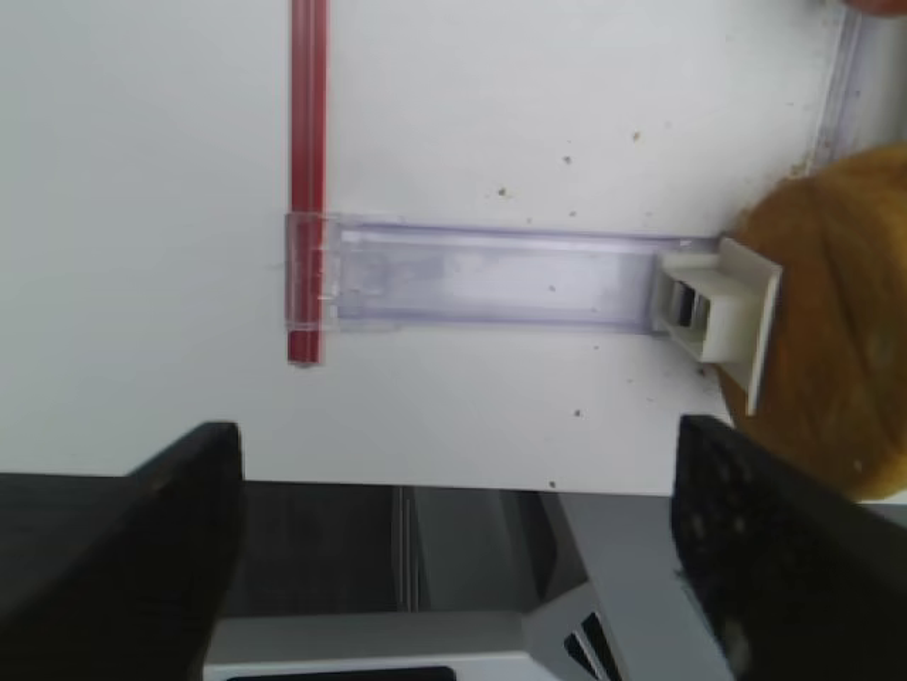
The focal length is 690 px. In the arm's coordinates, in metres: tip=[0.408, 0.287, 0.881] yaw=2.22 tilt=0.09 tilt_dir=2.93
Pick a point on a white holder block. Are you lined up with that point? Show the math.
White holder block: at (713, 298)
Where the gripper would land: (431, 282)
Offset right in the image ≈ 0.077 m
Offset up in the image ≈ 0.007 m, ignoring height (the point only appears below the landing spot because of the viewpoint)
Image right, in the arm's axes = (cos(yaw), sin(yaw)) = (cos(2.22), sin(2.22)) = (-0.605, 0.797)
Image up, in the arm's axes = (-sin(yaw), cos(yaw)) = (-0.797, -0.605)
Move = offset right × image right + offset up × image up = 0.077 × (-0.605, 0.797) + 0.007 × (-0.797, -0.605) = (-0.052, 0.057) m
Target = tip + move = (0.408, 0.287) + (-0.052, 0.057) = (0.356, 0.344) m
Length of the move = √((-0.052)² + 0.057²) = 0.077 m
Lined up (within 0.02 m)? 0.077 ≥ 0.02, so no
